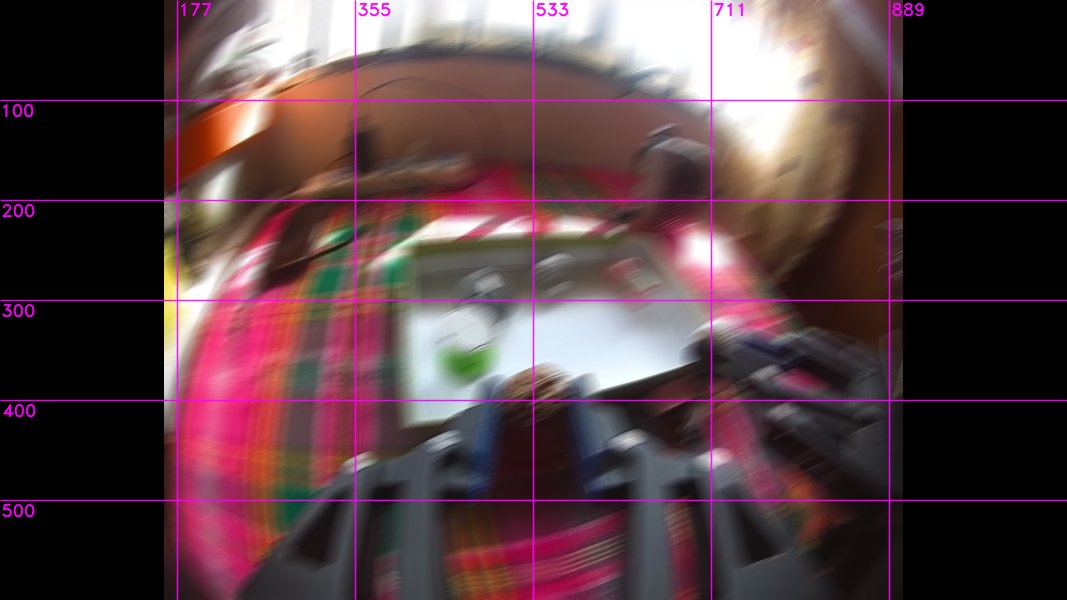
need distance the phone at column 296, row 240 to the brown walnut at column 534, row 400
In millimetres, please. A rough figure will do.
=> 309 millimetres
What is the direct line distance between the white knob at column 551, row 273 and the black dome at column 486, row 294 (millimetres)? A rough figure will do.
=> 62 millimetres
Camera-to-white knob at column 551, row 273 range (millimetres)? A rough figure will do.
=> 236 millimetres
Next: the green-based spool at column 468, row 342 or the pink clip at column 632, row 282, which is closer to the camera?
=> the green-based spool
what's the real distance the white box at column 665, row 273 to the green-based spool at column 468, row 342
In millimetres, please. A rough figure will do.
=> 209 millimetres
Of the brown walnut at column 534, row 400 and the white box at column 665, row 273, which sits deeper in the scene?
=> the white box
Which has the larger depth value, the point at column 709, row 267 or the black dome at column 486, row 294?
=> the point at column 709, row 267
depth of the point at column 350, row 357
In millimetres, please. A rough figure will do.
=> 170 millimetres
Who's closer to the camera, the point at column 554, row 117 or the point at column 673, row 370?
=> the point at column 673, row 370
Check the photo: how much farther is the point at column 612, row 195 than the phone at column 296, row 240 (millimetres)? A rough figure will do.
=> 217 millimetres
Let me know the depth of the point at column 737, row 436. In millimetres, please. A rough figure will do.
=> 174 millimetres
